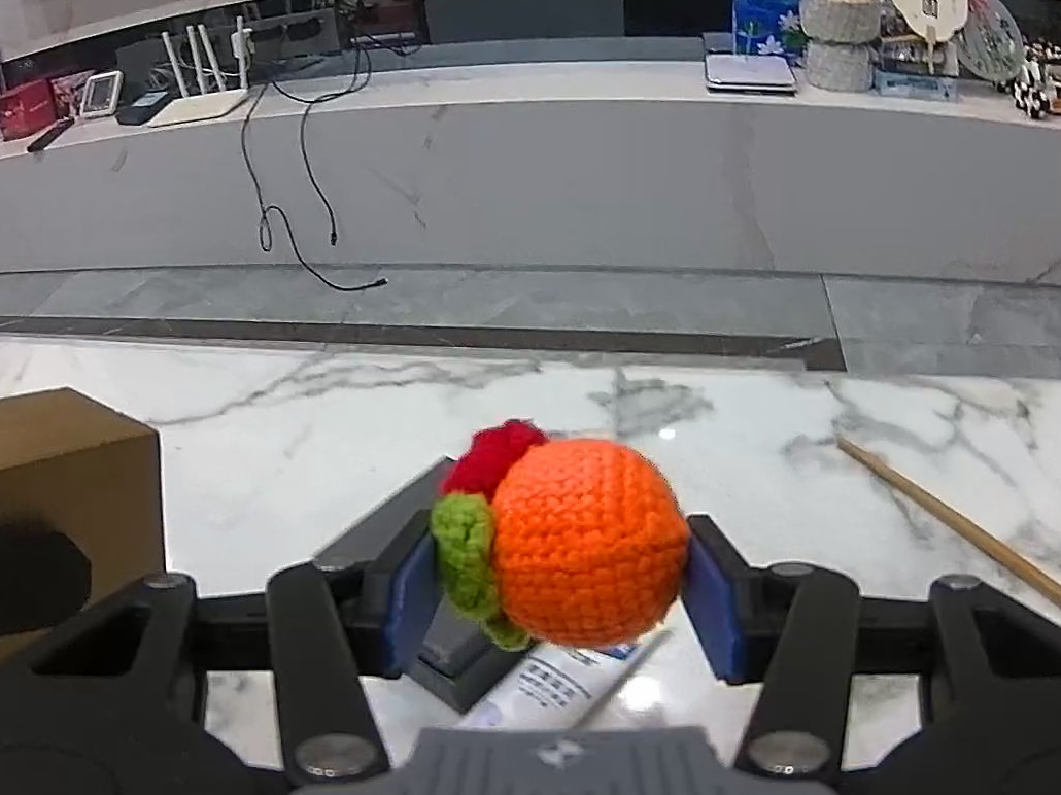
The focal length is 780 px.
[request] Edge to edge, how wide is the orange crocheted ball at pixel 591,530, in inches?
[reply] Around 1.3 in across.
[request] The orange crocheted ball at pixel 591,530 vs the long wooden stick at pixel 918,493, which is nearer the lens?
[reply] Looks like the orange crocheted ball.
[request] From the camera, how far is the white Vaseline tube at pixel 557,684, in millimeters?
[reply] 233 mm, roughly.
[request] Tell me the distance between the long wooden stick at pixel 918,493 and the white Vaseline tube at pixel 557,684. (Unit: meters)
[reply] Close to 0.171 m.
